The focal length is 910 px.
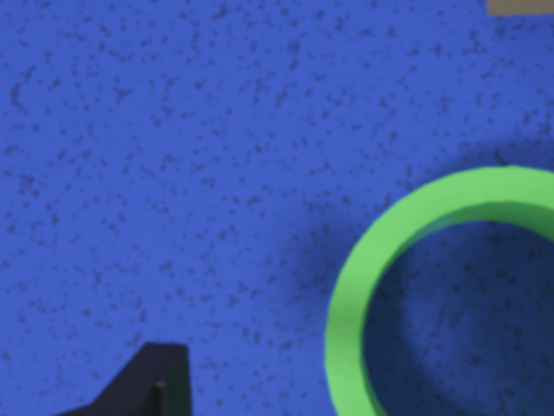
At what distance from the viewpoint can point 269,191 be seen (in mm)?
288

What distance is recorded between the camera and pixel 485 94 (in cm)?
28.4

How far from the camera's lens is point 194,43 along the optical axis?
11.66 inches

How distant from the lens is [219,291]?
28.6 centimetres
